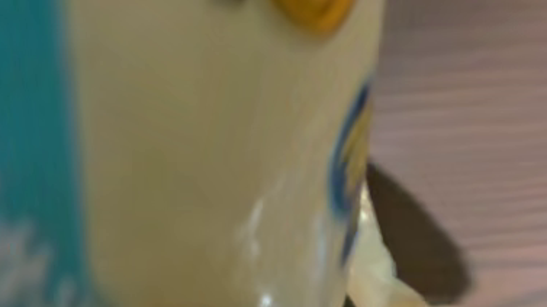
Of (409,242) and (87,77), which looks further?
(409,242)

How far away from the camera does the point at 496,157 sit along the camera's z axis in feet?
0.415

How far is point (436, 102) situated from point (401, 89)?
0.010 m

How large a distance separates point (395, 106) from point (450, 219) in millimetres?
53

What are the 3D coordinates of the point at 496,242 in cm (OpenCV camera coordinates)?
(7.5, 3.0, 15.6)

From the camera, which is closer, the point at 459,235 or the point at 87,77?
the point at 87,77

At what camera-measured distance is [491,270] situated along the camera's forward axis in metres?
0.169

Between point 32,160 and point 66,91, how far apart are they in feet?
0.067

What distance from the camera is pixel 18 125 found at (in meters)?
0.095

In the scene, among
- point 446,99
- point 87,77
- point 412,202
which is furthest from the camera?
point 412,202

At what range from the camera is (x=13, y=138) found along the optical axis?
0.097 metres

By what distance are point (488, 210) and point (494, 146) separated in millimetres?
28

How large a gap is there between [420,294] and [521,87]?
0.300 feet

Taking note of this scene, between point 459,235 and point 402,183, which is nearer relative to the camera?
point 402,183

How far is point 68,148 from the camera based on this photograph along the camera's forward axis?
0.325ft

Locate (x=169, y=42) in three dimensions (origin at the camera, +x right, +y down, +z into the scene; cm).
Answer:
(-1.8, -2.0, 8.3)

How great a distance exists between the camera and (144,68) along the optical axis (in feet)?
0.280

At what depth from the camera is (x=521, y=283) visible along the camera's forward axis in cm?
18.0

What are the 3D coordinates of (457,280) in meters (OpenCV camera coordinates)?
(0.067, 0.046, 0.170)

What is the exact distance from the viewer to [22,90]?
0.090 m

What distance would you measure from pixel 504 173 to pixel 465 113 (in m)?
0.030

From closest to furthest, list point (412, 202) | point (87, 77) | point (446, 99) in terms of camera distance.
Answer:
point (87, 77) < point (446, 99) < point (412, 202)

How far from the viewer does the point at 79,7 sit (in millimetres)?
80
